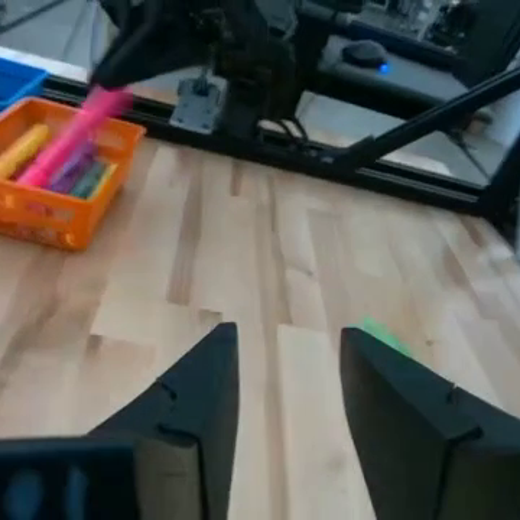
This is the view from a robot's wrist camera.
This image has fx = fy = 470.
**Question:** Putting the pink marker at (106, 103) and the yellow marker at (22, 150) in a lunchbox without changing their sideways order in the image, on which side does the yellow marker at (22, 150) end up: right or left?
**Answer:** left

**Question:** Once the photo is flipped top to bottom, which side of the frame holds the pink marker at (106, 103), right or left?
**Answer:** left

